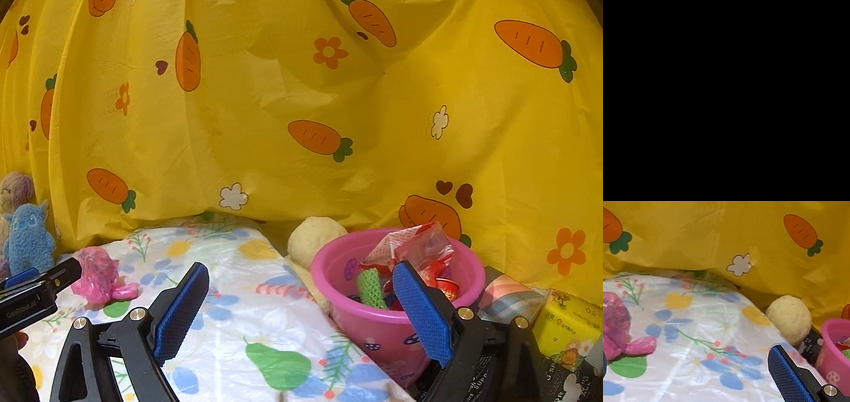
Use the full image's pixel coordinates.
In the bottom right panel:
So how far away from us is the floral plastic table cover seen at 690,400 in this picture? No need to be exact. About 0.24 m
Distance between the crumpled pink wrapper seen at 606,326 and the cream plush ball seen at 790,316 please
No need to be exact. About 0.42 m
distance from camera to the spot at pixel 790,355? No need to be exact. About 0.38 m
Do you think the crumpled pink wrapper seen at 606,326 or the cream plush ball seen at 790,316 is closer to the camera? The crumpled pink wrapper
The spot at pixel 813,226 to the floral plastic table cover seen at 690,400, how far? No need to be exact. About 0.56 m
